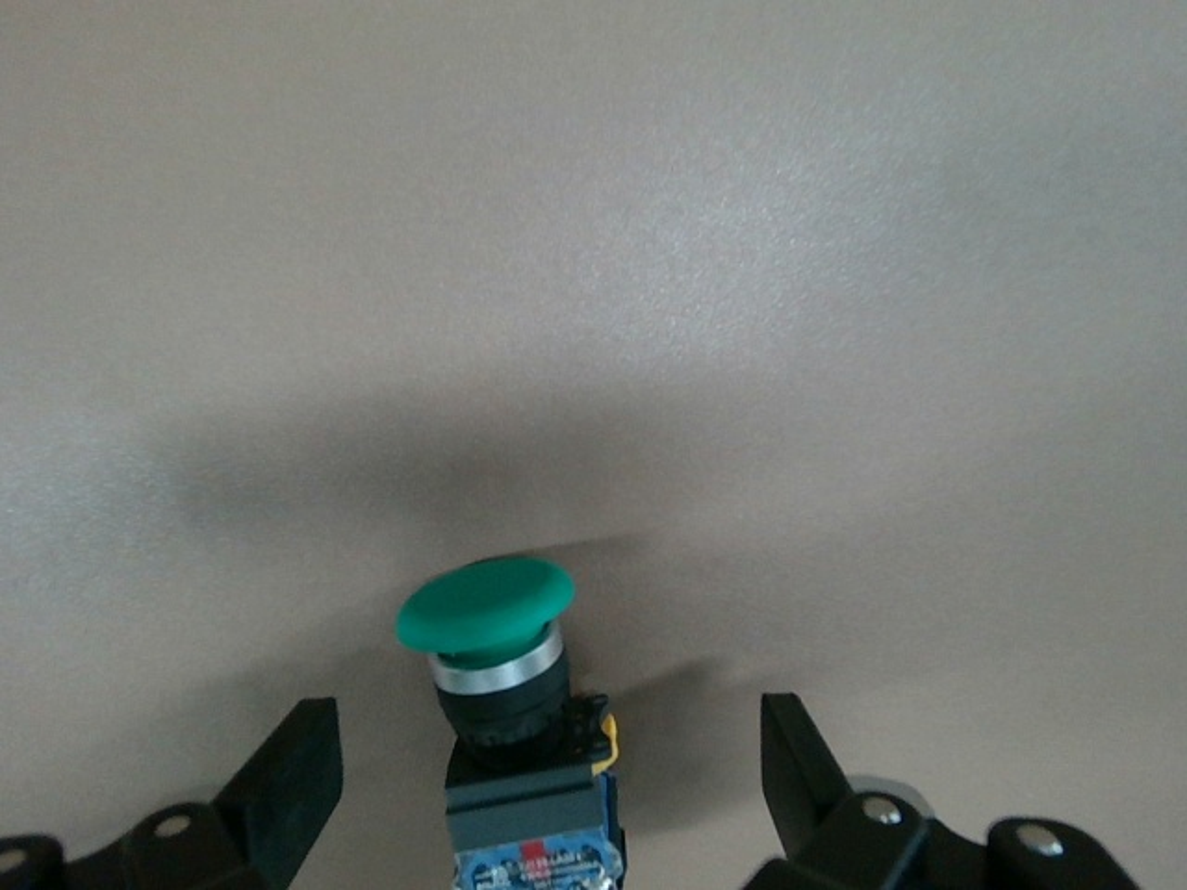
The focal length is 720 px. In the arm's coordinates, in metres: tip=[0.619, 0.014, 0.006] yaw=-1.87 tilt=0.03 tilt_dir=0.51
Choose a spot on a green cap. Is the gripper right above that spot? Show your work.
Green cap: pixel (485, 612)
Spot straight below the gripper: (550, 709)
Error right in the picture ≈ -0.014 m
Error up in the picture ≈ 0.024 m
Picture right, in the arm's axes = (cos(yaw), sin(yaw)) = (cos(-1.87), sin(-1.87)) = (-0.295, -0.956)
Picture up, in the arm's axes = (-sin(yaw), cos(yaw)) = (0.956, -0.295)
Move = error right × picture right + error up × picture up = -0.014 × (-0.295, -0.956) + 0.024 × (0.956, -0.295) = (0.027, 0.006) m
New position = tip + move = (0.619, 0.014) + (0.027, 0.006) = (0.646, 0.020) m
Length of the move = √(0.027² + 0.006²) = 0.028 m
Lined up (within 0.02 m)? 0.028 ≥ 0.02, so no
